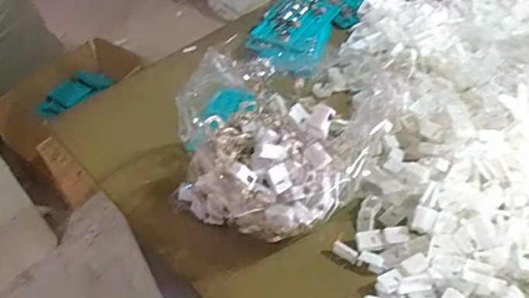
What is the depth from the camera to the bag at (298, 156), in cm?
51.3
